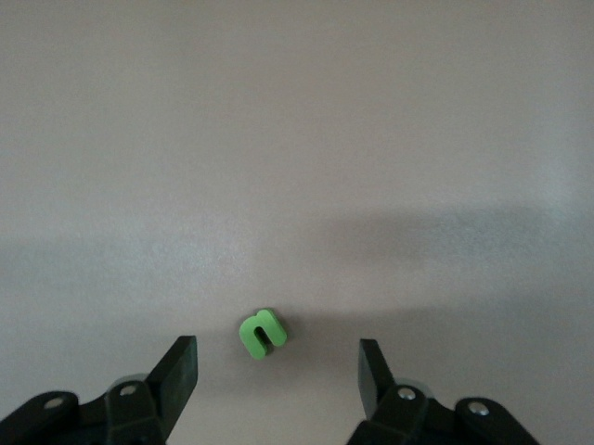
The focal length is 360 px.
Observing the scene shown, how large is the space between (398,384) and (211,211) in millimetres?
154

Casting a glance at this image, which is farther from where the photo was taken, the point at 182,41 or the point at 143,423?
the point at 182,41

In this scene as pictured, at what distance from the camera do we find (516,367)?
21.4 centimetres

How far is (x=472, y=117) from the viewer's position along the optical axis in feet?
0.74

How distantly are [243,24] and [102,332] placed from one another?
0.716 ft

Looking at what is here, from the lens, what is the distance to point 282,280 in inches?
8.78

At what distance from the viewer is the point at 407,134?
0.23m

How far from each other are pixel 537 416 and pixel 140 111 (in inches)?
12.20

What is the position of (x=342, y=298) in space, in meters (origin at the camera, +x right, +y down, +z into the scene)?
(0.026, 0.044, 0.221)

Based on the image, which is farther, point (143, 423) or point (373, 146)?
point (373, 146)

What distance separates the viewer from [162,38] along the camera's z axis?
0.23 m

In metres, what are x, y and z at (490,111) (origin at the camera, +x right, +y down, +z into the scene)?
(0.120, -0.072, 0.224)

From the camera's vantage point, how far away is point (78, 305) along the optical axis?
0.23 metres

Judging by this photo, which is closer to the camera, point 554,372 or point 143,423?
point 143,423

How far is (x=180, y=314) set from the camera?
8.84 inches

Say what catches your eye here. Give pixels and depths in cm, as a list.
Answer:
- green U-shaped letter (264, 333): 22.1 cm

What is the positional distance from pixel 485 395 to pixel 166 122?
0.855 ft

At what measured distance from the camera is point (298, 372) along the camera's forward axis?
219 mm
